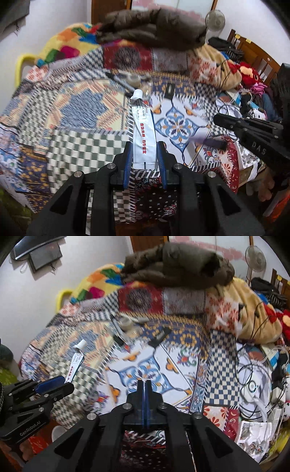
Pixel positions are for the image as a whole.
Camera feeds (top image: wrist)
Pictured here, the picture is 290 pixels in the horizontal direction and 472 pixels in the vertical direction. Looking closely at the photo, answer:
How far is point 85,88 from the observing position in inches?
11.15

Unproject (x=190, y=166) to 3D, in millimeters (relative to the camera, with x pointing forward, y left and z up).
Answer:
(198, -92, -100)

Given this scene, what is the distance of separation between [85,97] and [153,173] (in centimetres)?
24.7

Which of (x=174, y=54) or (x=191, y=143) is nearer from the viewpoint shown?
(x=191, y=143)

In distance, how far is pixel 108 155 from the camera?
0.194 metres

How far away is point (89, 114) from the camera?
0.239 m

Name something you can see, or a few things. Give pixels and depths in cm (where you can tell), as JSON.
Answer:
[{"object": "yellow blanket", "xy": [63, 42], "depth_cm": 39.1}, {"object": "bedspread", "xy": [87, 145], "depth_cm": 19.7}, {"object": "brown coat", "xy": [154, 27], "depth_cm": 33.2}, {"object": "silvery-white tube", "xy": [143, 134], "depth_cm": 12.9}, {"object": "red plush toy", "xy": [250, 74]}]

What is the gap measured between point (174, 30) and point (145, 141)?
1.305 feet

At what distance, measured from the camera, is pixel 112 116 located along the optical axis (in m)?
0.243

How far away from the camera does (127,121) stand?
0.241 m

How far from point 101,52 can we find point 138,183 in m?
0.466

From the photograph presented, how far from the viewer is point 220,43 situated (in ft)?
2.742

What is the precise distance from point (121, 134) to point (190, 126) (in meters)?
0.159

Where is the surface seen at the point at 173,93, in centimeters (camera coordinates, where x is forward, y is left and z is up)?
(30.9, -8.1, 6.8)

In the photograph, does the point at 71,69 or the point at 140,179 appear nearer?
the point at 140,179

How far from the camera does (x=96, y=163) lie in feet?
0.592

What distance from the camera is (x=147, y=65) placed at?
1.369 ft

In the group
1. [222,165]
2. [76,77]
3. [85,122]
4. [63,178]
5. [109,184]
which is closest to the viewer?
[109,184]
